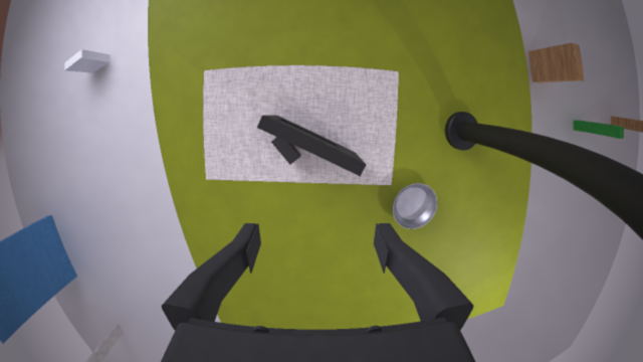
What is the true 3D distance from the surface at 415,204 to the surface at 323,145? 29.9 centimetres
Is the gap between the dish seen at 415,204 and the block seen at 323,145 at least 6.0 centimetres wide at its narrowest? yes
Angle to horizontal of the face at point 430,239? 0 degrees
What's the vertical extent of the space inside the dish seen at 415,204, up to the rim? 2.1 centimetres
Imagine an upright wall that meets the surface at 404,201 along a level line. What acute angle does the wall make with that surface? 89 degrees
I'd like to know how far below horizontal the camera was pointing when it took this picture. 75 degrees
